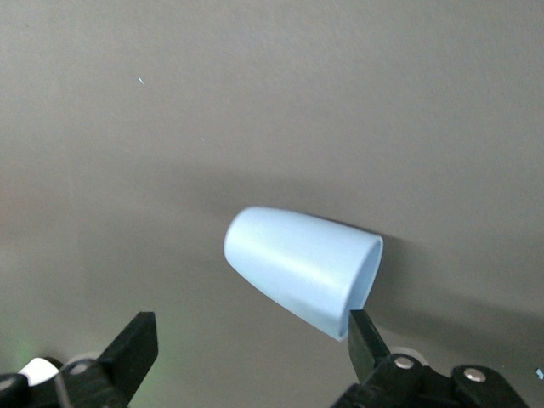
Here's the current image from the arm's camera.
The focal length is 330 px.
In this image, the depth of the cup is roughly 214 mm.
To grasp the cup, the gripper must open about 70 mm.
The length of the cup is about 118 mm.
